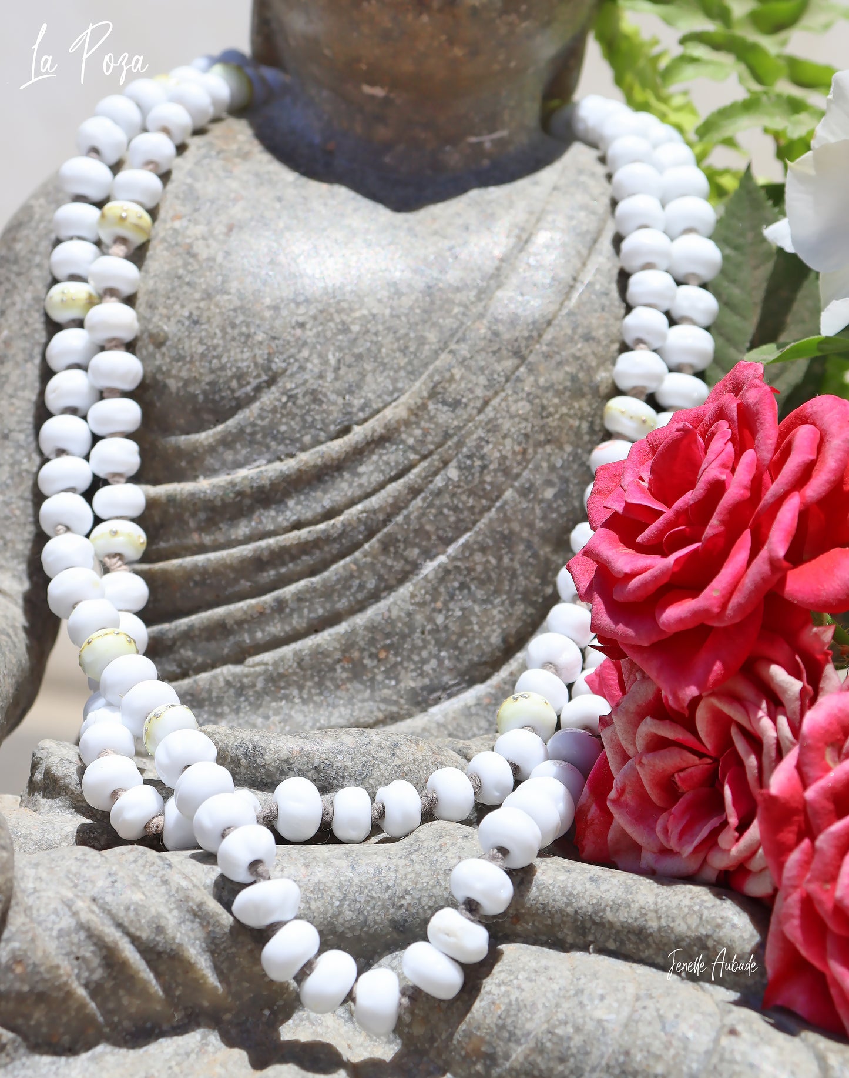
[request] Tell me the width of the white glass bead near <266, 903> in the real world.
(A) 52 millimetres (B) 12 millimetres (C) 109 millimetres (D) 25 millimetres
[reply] B
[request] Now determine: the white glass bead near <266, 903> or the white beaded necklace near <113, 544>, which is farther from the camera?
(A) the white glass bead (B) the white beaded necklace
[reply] B
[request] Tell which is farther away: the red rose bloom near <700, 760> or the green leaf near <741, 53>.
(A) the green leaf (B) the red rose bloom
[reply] A
